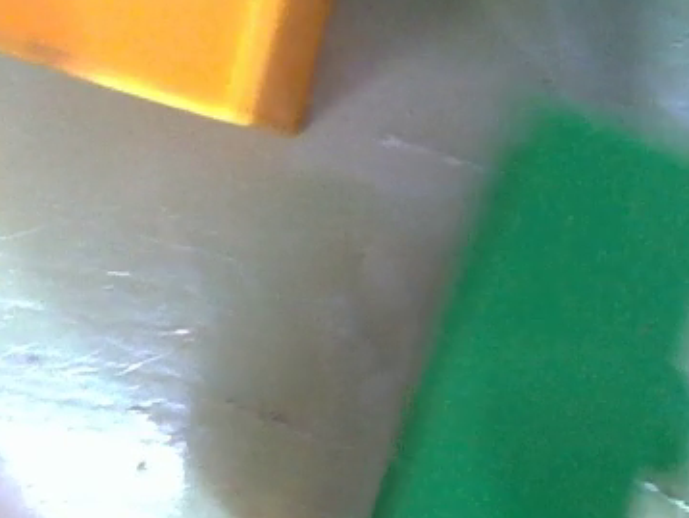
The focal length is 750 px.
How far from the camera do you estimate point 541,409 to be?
0.237ft

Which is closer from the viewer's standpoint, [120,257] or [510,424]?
[510,424]

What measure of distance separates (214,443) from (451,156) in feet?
0.15

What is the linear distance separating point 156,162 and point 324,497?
0.150ft

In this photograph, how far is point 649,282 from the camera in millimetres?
76

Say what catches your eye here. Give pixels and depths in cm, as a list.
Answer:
- long green brick [543,434]: 7.2 cm

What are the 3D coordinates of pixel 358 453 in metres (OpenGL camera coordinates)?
(0.002, -0.024, -0.094)

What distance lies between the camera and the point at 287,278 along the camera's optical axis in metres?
0.09

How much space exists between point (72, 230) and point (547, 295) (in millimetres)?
56

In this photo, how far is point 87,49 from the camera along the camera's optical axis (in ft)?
0.19

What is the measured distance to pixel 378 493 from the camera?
0.09m

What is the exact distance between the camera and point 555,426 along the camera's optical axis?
0.236ft

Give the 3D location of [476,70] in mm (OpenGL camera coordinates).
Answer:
(15, 22, -86)

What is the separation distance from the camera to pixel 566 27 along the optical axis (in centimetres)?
8.5

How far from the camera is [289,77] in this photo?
0.243ft

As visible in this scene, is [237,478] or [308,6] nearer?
[308,6]

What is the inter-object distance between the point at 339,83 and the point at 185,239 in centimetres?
2.6
